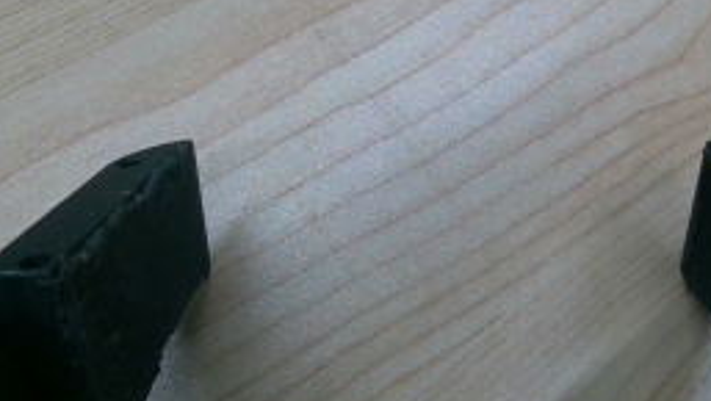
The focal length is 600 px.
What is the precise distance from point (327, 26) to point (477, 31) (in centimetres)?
3.1

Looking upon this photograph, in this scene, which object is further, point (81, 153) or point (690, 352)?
point (81, 153)

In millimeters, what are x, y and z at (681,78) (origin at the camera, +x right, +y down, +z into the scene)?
(65, -24, 114)

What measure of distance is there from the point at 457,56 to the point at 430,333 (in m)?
0.055

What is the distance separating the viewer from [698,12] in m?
0.120

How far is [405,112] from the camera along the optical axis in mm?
115

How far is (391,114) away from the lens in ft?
0.376

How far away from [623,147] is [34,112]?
112mm

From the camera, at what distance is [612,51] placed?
118mm

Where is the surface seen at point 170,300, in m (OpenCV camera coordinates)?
(-0.025, 0.014, 0.084)

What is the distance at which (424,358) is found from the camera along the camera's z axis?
9.7cm

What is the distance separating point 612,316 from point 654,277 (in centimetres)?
1.1

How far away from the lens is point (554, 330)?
97 millimetres

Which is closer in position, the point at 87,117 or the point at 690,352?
the point at 690,352

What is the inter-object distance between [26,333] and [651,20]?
122 mm

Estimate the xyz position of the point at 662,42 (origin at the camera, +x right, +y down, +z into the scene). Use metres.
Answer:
(0.063, -0.032, 0.118)

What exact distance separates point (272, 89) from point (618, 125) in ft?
0.220

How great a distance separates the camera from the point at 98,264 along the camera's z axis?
2.69 inches

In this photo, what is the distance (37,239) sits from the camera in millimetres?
69

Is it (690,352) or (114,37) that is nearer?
(690,352)

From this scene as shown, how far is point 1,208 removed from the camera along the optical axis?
11.2 cm
